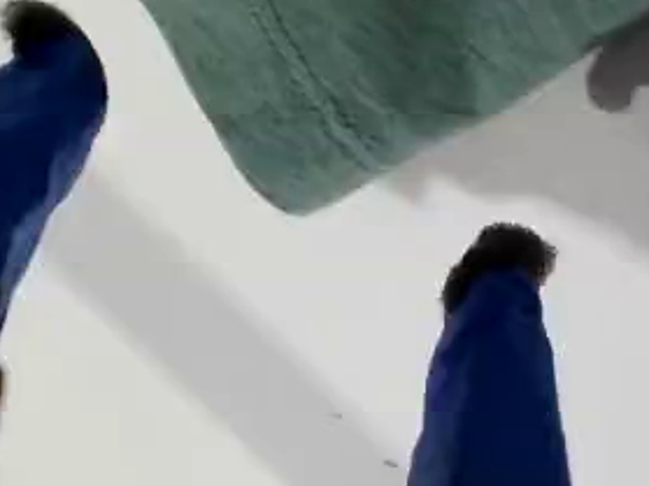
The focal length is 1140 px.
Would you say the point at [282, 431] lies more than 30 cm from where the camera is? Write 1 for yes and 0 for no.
0

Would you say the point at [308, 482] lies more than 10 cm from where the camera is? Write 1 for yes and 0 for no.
1

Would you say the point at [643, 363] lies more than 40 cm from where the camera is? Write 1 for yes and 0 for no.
0

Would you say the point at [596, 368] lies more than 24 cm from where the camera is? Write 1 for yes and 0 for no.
0

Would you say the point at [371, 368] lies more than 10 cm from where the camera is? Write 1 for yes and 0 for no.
1

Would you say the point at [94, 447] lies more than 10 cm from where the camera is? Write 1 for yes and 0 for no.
1

